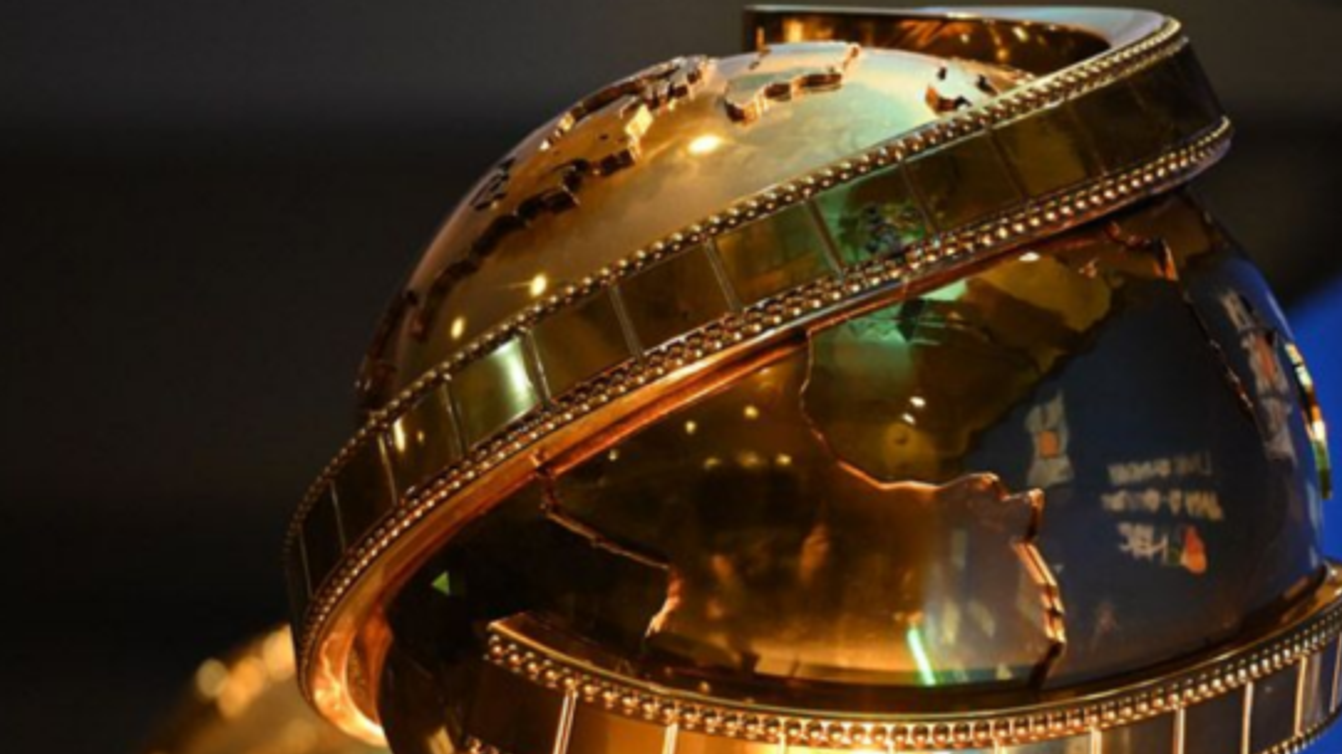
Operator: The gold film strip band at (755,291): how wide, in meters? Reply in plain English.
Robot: I'd put it at 0.05 m.
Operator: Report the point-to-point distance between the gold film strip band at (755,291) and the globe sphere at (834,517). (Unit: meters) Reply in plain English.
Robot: Looks like 0.10 m.
